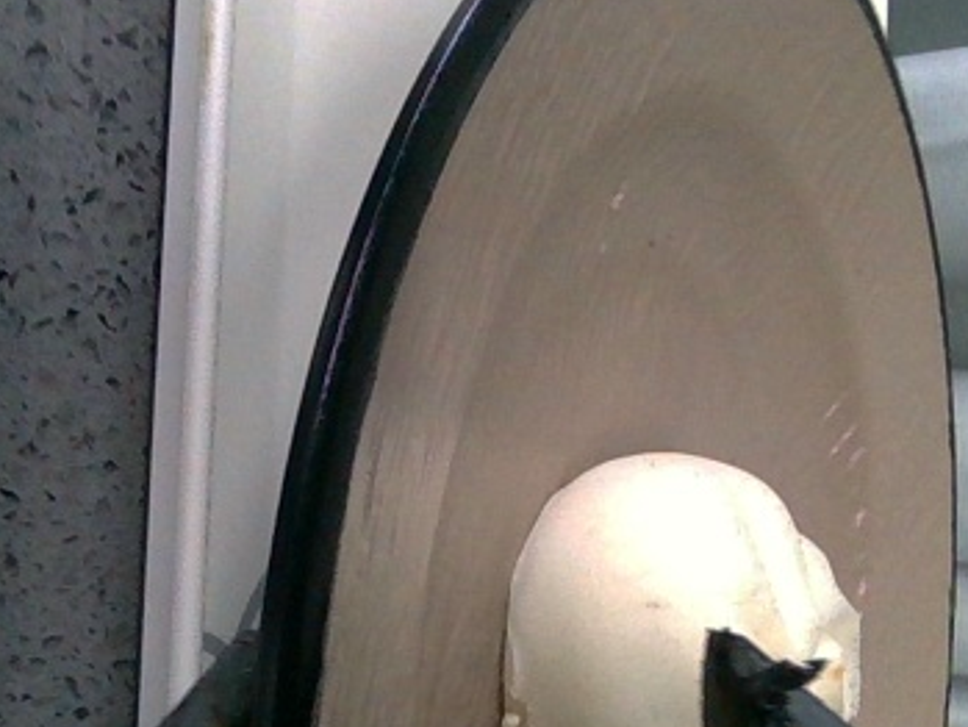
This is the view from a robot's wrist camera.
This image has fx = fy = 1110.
- Left or right of the claw is the bun at column 647, row 628?
= right
- In order to align with the plate at column 661, row 212, should the arm translate left or right?
= right
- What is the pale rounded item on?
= The pale rounded item is on a brownish-grey plate with a dark rim.
- Along the line the hand is pointing, how far ahead of the fingertips does the plate at column 661, row 212 lie (centimeters)? Round it.
= 8
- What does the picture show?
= A close view of a pale, rounded, bun-like item on a brownish dark-rimmed plate, with a speckled grey surface to the left and black gripper tips at the bottom.
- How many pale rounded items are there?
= Just one
